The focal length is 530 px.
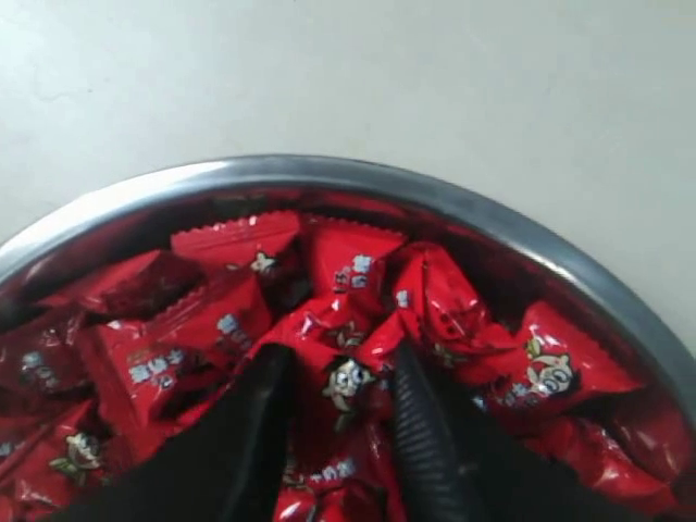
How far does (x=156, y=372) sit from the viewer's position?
0.140 meters

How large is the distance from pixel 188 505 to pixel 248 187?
0.263 feet

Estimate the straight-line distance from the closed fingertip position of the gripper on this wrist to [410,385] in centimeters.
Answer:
2.5

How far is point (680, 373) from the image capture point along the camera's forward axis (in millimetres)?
120

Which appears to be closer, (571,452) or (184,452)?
(184,452)

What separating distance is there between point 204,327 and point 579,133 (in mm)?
119

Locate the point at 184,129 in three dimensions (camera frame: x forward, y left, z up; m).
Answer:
(0.167, 0.050, 0.034)

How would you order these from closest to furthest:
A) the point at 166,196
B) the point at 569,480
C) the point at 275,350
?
the point at 569,480 → the point at 275,350 → the point at 166,196

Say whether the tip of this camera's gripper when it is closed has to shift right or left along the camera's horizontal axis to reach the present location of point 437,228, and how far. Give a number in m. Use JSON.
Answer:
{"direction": "right", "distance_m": 0.023}

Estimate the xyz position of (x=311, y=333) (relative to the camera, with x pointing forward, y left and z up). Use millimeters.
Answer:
(139, 9, -25)

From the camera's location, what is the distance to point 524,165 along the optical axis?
159 millimetres

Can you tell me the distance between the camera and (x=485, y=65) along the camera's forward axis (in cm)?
16.1

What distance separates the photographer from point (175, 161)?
0.547 ft

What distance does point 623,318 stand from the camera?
12.1 cm

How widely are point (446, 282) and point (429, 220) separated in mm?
19

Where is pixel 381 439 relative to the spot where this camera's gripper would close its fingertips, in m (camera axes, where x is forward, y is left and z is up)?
(0.022, -0.010, -0.021)

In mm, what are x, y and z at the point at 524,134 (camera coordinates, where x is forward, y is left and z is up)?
(159, -53, 31)

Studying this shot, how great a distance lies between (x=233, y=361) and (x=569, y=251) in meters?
0.089

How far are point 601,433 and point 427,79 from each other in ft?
0.360

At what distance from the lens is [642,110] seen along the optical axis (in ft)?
0.515

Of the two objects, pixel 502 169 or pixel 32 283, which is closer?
pixel 32 283

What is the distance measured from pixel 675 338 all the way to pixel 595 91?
7.5 cm

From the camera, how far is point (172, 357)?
0.140 metres

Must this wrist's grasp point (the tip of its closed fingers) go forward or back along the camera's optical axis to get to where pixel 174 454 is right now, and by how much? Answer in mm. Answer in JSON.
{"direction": "back", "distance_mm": 47}

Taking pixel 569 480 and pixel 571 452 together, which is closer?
pixel 569 480

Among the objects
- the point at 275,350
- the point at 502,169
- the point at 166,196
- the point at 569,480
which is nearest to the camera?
the point at 569,480

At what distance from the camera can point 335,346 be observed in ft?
0.457
